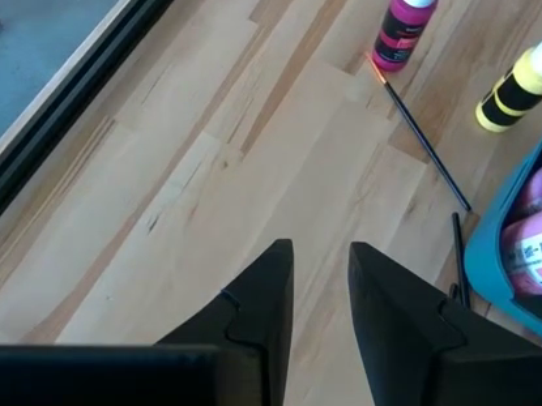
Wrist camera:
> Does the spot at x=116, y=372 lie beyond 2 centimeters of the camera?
yes
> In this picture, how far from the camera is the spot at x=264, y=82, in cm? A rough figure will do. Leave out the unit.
37
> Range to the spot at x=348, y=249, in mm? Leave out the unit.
326
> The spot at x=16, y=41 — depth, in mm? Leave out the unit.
1387
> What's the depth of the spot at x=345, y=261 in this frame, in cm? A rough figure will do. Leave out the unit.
32
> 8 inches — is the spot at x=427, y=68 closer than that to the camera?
no
